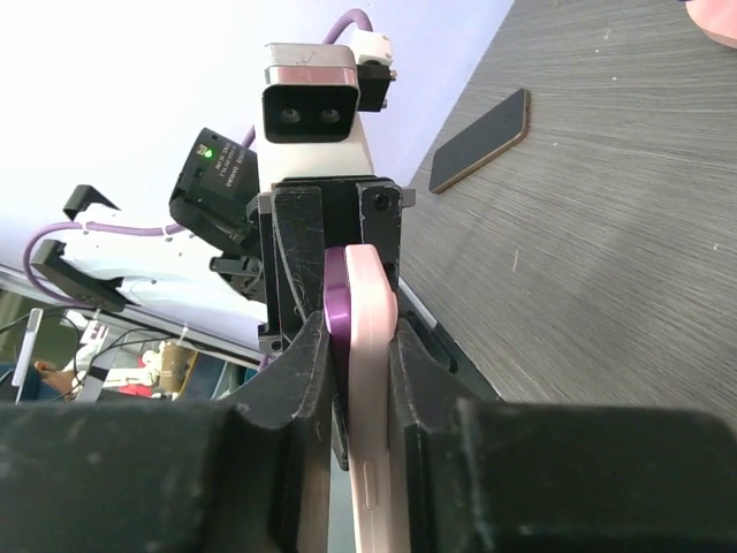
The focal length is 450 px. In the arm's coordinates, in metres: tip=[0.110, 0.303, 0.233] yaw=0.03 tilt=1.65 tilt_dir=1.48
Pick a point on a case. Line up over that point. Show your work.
Case: at (371, 334)
Going straight down, the gripper lands at: (718, 482)
Offset right in the picture ≈ 0.023 m, after correcting for the viewing angle (in raw pixels, the point is left of the landing spot)
Offset up in the picture ≈ -0.024 m, after correcting for the viewing angle (in raw pixels, the point is above the landing spot)
Picture right, in the arm's axes = (cos(yaw), sin(yaw)) = (cos(0.03), sin(0.03)) = (1.000, 0.030)
Picture up, in the arm's axes = (-sin(yaw), cos(yaw)) = (-0.030, 1.000)
Move = offset right × picture right + offset up × picture up = 0.023 × (1.000, 0.030) + (-0.024) × (-0.030, 1.000) = (0.024, -0.023) m
Target = tip + move = (0.110, 0.303) + (0.024, -0.023) = (0.134, 0.280) m
Length of the move = √(0.024² + (-0.023)²) = 0.033 m
Lined up before the move (within 0.02 m)? 0.033 ≥ 0.02, so no
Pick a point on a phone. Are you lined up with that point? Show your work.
Phone: at (336, 302)
Going straight down, the gripper lands at: (718, 482)
Offset right in the picture ≈ 0.019 m, after correcting for the viewing angle (in raw pixels, the point is left of the landing spot)
Offset up in the picture ≈ -0.013 m, after correcting for the viewing angle (in raw pixels, the point is above the landing spot)
Picture right, in the arm's axes = (cos(yaw), sin(yaw)) = (cos(0.03), sin(0.03)) = (1.000, 0.030)
Picture up, in the arm's axes = (-sin(yaw), cos(yaw)) = (-0.030, 1.000)
Move = offset right × picture right + offset up × picture up = 0.019 × (1.000, 0.030) + (-0.013) × (-0.030, 1.000) = (0.019, -0.012) m
Target = tip + move = (0.110, 0.303) + (0.019, -0.012) = (0.129, 0.291) m
Length of the move = √(0.019² + (-0.012)²) = 0.022 m
Lined up (within 0.02 m)? 0.022 ≥ 0.02, so no
